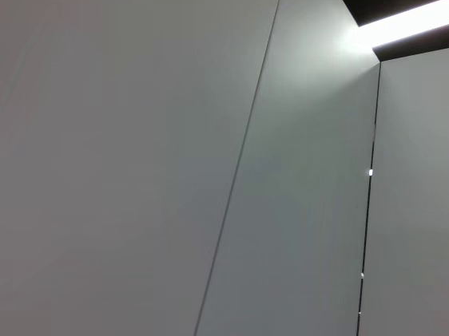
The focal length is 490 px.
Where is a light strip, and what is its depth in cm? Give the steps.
Pixel: (431, 13)
Edge pixels: (433, 2), (441, 27)
Span in the image = sqrt((441 - 433)^2 + (27 - 2)^2) = 26 px
Real span: about 14.9 cm
Depth = focal length * real span / span in the image = 490 * 14.9 / 26 = 280.8 cm
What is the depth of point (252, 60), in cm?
68.0
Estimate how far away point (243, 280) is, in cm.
59.3
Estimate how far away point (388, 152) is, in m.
1.006
